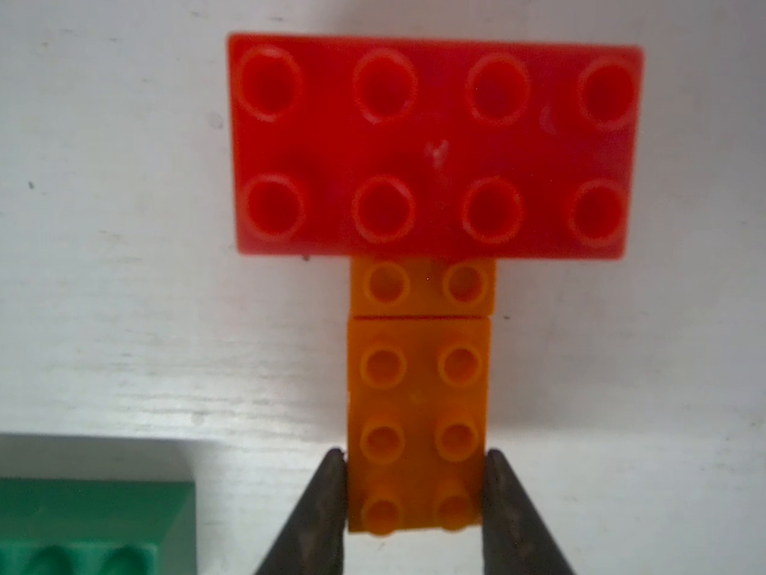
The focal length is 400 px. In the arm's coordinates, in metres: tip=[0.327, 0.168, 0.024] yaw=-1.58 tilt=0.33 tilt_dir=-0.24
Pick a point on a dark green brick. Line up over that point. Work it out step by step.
Dark green brick: pixel (28, 527)
Going straight down, the gripper lands at: (409, 471)
Offset right in the image ≈ -0.088 m
Offset up in the image ≈ -0.012 m
Image right, in the arm's axes = (cos(yaw), sin(yaw)) = (cos(-1.58), sin(-1.58)) = (-0.009, -1.000)
Image up, in the arm's axes = (-sin(yaw), cos(yaw)) = (1.000, -0.009)
Move = offset right × image right + offset up × image up = -0.088 × (-0.009, -1.000) + (-0.012) × (1.000, -0.009) = (-0.011, 0.088) m
Goal = tip + move = (0.327, 0.168) + (-0.011, 0.088) = (0.316, 0.256) m
Distance to move = √((-0.011)² + 0.088²) = 0.089 m
Already lined up (within 0.02 m)? 0.089 ≥ 0.02, so no
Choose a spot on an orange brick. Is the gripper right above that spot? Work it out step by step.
Orange brick: pixel (417, 383)
Going straight down, the gripper lands at: (409, 471)
Offset right in the image ≈ 0.002 m
Offset up in the image ≈ 0.024 m
Image right, in the arm's axes = (cos(yaw), sin(yaw)) = (cos(-1.58), sin(-1.58)) = (-0.009, -1.000)
Image up, in the arm's axes = (-sin(yaw), cos(yaw)) = (1.000, -0.009)
Move = offset right × image right + offset up × image up = 0.002 × (-0.009, -1.000) + 0.024 × (1.000, -0.009) = (0.024, -0.002) m
Goal = tip + move = (0.327, 0.168) + (0.024, -0.002) = (0.351, 0.166) m
Distance to move = √(0.024² + (-0.002)²) = 0.024 m
Lined up (within 0.02 m)? 0.024 ≥ 0.02, so no
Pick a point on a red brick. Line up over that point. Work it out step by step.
Red brick: pixel (435, 145)
Going straight down, the gripper lands at: (409, 471)
Offset right in the image ≈ 0.001 m
Offset up in the image ≈ 0.068 m
Image right, in the arm's axes = (cos(yaw), sin(yaw)) = (cos(-1.58), sin(-1.58)) = (-0.009, -1.000)
Image up, in the arm's axes = (-sin(yaw), cos(yaw)) = (1.000, -0.009)
Move = offset right × image right + offset up × image up = 0.001 × (-0.009, -1.000) + 0.068 × (1.000, -0.009) = (0.068, -0.002) m
Goal = tip + move = (0.327, 0.168) + (0.068, -0.002) = (0.395, 0.166) m
Distance to move = √(0.068² + (-0.002)²) = 0.068 m
Already lined up (within 0.02 m)? 0.068 ≥ 0.02, so no
